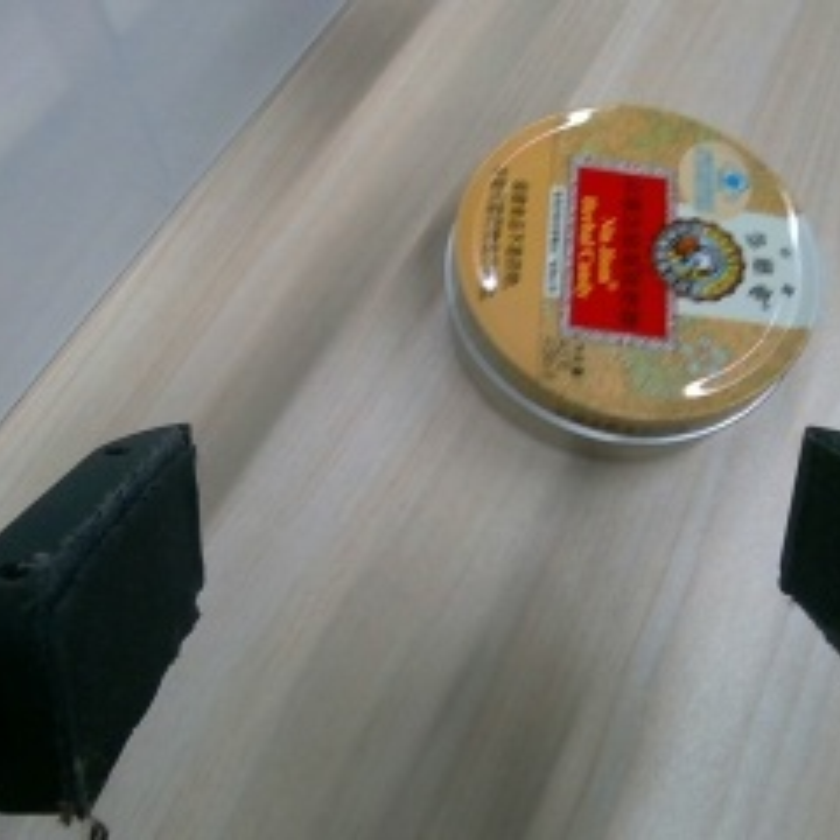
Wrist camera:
Width across the round gold candy tin at 635,278, please. (in m)
Answer:
~0.069 metres
